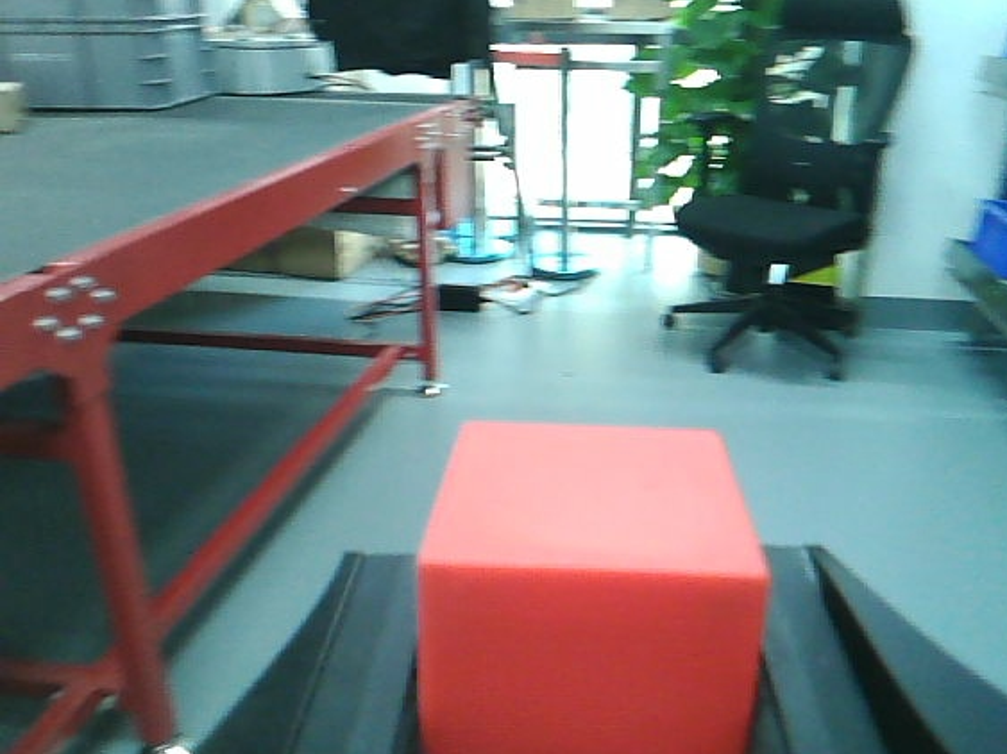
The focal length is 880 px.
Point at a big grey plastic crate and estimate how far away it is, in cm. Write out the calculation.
Pixel: (136, 65)
Edges: (107, 22), (107, 108)
Size in the image = 108 − 22 = 86 px
True size ≈ 21.1 cm
Distance from the camera = focal length × true size ÷ size in the image = 880 × 21.1 ÷ 86 = 215.9 cm
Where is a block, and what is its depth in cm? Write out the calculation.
Pixel: (594, 583)
Edges: (419, 623), (762, 623)
Size in the image = 762 − 419 = 343 px
True size ≈ 3.3 cm
Distance from the camera = focal length × true size ÷ size in the image = 880 × 3.3 ÷ 343 = 8.5 cm
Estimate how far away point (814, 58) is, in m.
2.77
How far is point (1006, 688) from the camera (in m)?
1.46
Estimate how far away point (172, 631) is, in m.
1.61
